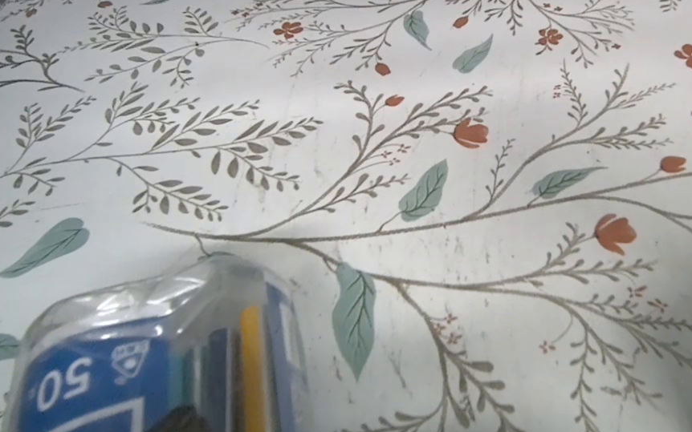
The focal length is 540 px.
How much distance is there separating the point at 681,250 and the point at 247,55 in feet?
0.739

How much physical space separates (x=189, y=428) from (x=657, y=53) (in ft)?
0.785

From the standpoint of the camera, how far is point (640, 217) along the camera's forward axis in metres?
0.187

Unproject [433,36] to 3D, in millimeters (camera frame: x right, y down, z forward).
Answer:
(46, -88, 272)

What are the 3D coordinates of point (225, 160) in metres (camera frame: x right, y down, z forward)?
(-0.050, -0.024, 0.253)

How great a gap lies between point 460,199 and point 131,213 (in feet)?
0.442

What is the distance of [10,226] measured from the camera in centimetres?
26.0

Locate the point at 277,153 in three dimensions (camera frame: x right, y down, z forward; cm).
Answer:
(-2.8, -2.7, 24.8)

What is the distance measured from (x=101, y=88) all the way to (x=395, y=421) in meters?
0.222

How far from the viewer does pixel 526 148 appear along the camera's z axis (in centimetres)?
21.7

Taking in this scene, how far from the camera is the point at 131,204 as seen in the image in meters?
0.250

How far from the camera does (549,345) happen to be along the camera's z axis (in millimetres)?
173

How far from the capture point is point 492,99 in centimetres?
23.7

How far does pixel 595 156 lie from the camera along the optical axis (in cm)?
20.7

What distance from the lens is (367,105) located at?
0.831 ft

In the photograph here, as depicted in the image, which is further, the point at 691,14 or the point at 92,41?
the point at 92,41

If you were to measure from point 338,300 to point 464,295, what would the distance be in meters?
0.044

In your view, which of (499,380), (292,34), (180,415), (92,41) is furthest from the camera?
(92,41)

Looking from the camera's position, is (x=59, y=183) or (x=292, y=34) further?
(x=292, y=34)

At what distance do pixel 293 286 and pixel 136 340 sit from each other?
2.52 inches

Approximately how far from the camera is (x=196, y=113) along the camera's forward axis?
27.6 cm

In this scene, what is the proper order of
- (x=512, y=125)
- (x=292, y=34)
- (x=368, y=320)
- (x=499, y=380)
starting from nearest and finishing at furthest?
(x=499, y=380) → (x=368, y=320) → (x=512, y=125) → (x=292, y=34)

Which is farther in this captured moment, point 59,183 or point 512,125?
point 59,183
